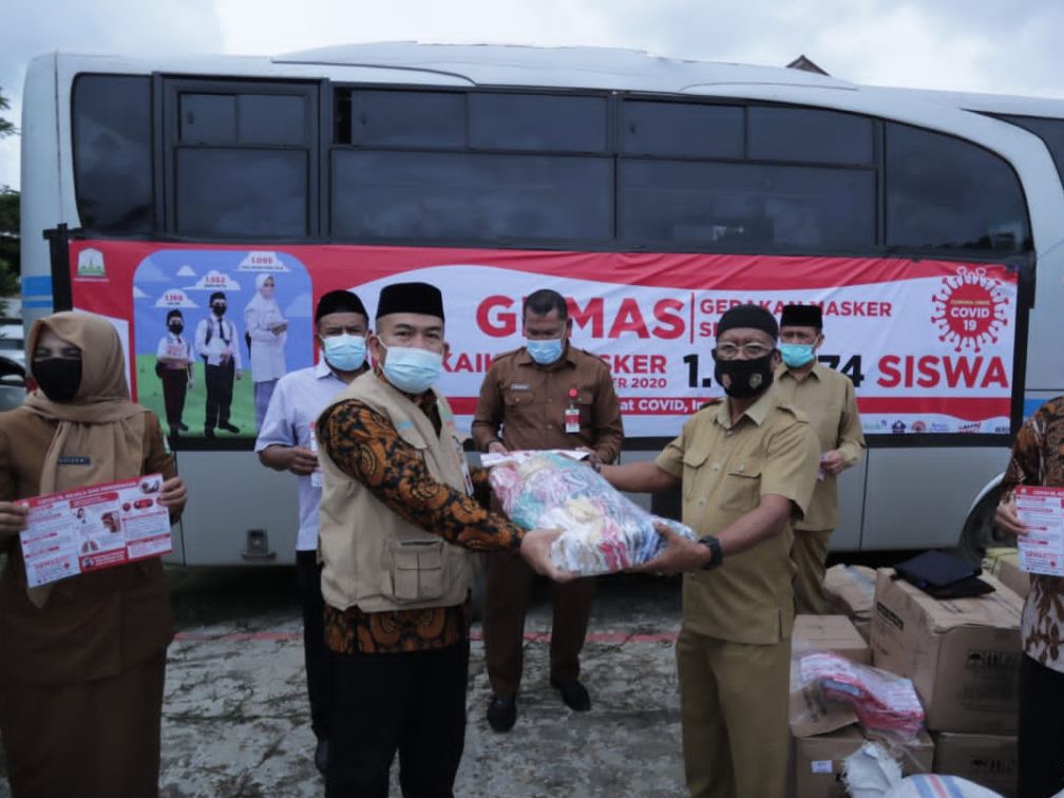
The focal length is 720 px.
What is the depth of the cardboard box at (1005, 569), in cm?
365.8
